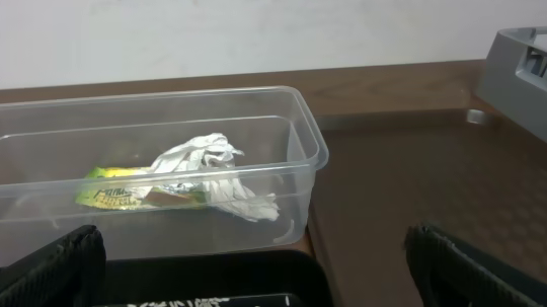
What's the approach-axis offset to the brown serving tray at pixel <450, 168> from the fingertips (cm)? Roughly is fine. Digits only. 25
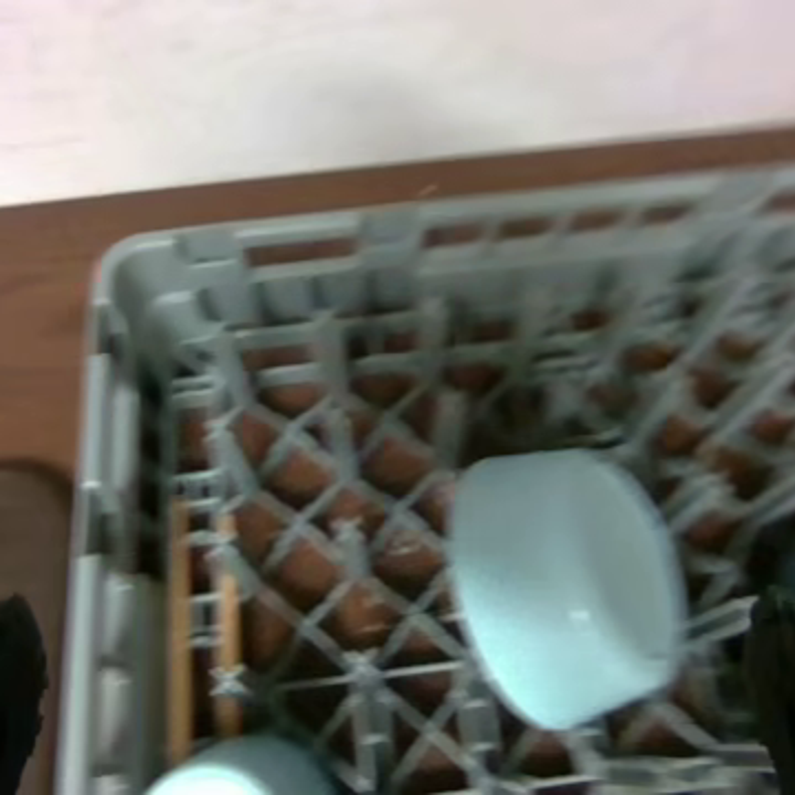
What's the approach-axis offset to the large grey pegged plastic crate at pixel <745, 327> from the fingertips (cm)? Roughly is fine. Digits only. 33
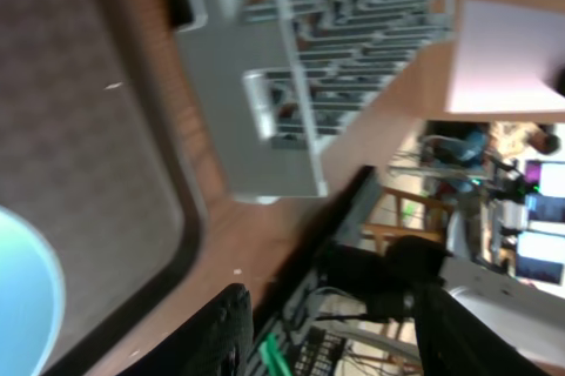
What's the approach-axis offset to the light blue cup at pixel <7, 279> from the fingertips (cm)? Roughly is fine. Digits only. 7
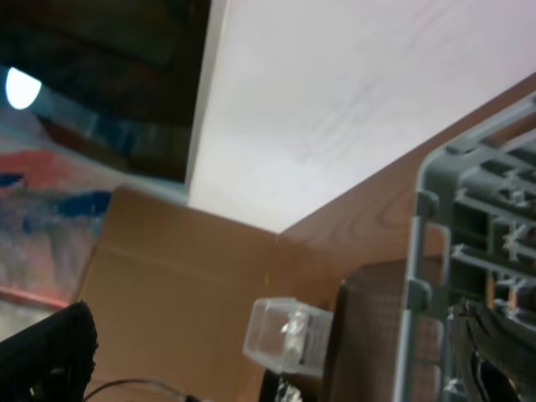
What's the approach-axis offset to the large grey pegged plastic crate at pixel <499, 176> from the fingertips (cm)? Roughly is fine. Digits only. 27
